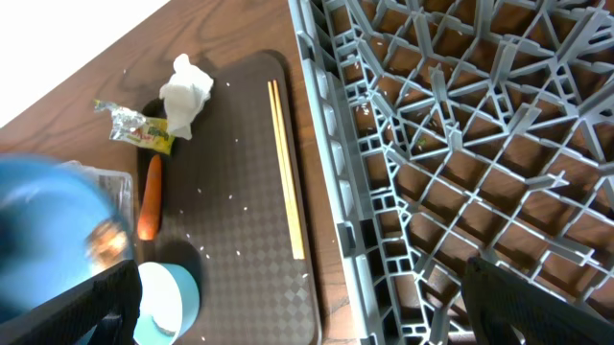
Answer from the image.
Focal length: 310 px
The gap between the jaw tips and the white tissue @ column 186, row 90 is about 44.8 centimetres.
